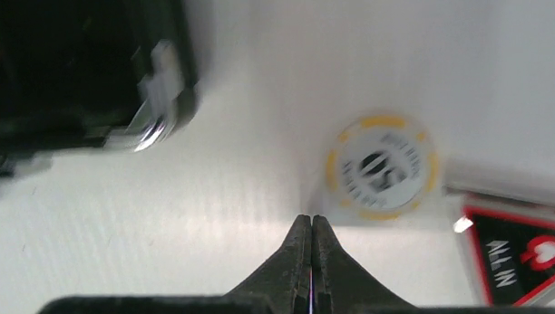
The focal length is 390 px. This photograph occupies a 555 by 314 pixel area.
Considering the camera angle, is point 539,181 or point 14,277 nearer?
point 539,181

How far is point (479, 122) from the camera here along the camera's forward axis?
0.130 m

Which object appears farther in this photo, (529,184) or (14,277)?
(14,277)

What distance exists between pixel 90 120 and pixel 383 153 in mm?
94

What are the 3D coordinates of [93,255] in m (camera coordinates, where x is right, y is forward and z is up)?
(-0.082, 0.182, -0.045)

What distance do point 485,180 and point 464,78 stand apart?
0.039 m

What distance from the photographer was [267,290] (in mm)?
78

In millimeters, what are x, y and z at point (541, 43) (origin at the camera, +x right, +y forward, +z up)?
(85, 119, 37)

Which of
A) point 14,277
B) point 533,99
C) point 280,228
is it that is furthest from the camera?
point 14,277

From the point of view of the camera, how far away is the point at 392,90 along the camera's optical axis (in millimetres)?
133

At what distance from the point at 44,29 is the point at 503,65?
0.147 metres

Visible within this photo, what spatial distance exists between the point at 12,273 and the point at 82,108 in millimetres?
126

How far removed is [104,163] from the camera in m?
0.164

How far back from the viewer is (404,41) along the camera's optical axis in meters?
0.127

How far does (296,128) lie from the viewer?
5.66 inches

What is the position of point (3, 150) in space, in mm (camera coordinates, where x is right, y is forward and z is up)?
(-79, 122, 2)

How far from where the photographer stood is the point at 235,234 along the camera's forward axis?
0.164 meters

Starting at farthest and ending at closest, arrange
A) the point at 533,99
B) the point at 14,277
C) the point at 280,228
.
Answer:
1. the point at 14,277
2. the point at 280,228
3. the point at 533,99

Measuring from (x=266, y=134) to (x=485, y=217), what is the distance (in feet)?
0.283

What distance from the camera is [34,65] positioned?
0.131 m

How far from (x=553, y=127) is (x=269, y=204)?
0.349ft

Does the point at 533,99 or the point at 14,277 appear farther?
the point at 14,277

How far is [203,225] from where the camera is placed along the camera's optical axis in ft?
0.542
